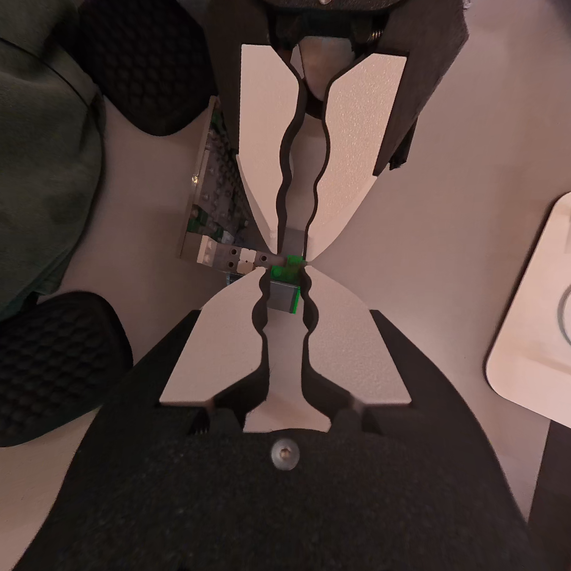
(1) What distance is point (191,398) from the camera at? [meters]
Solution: Depth: 0.064 meters.
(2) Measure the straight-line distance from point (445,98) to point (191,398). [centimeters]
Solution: Just about 36.3 centimeters.
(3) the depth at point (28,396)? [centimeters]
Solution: The depth is 25.0 centimeters.
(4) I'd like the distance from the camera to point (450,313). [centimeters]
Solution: Estimated at 25.0 centimeters.
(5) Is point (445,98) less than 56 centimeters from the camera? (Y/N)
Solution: Y
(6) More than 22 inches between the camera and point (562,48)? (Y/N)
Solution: N
